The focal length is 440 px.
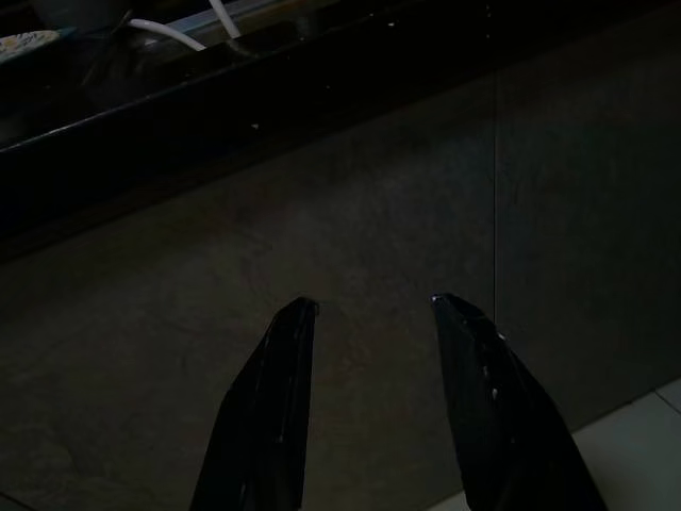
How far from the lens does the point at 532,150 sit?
36.7 centimetres

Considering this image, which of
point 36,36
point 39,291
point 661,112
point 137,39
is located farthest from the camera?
point 137,39

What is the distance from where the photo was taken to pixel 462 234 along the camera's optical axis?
15.31 inches

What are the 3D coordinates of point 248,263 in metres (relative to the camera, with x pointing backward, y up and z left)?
(-0.319, -0.009, 0.072)

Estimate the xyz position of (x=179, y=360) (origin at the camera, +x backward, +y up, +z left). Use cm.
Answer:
(-34.2, -8.7, 13.4)

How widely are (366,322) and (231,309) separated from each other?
129 millimetres

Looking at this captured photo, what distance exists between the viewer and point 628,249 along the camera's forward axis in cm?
50.1

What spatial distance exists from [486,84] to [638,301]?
0.44 m

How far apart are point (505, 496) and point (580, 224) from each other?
0.44 metres

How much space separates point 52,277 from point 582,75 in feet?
1.36

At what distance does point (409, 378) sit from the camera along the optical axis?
18.57 inches

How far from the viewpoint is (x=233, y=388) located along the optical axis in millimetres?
75

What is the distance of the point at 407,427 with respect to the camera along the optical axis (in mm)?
525

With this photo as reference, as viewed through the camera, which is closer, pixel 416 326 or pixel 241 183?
pixel 241 183

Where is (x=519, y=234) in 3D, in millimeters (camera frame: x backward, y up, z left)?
(-418, 16, -169)

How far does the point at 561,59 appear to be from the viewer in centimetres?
32.8

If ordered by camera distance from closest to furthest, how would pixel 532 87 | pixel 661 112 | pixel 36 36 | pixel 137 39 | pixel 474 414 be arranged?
pixel 474 414
pixel 532 87
pixel 661 112
pixel 36 36
pixel 137 39

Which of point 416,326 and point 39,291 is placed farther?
point 416,326

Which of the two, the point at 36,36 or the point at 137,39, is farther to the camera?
the point at 137,39

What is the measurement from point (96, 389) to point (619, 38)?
49.3 cm

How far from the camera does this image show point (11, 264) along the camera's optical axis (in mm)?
258

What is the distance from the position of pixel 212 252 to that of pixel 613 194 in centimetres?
39.6

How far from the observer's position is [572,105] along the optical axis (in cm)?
35.7
